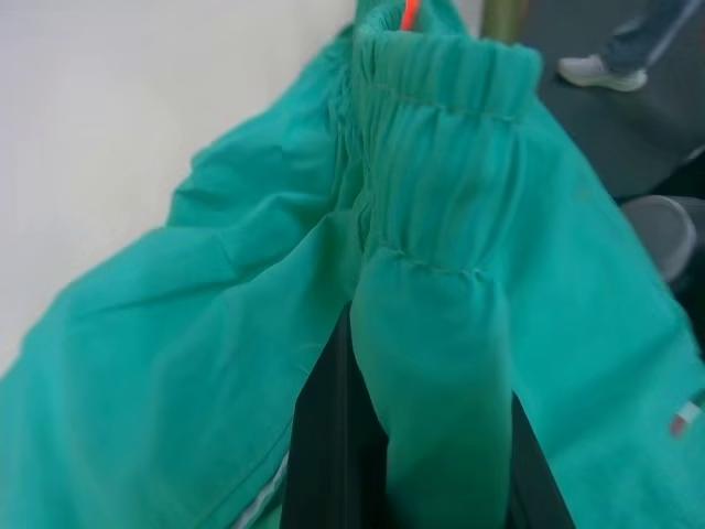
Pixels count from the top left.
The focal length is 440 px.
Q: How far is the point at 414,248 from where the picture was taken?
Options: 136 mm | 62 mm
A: 62 mm
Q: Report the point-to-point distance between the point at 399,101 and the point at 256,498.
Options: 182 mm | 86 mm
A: 86 mm
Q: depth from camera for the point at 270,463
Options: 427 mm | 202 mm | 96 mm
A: 96 mm
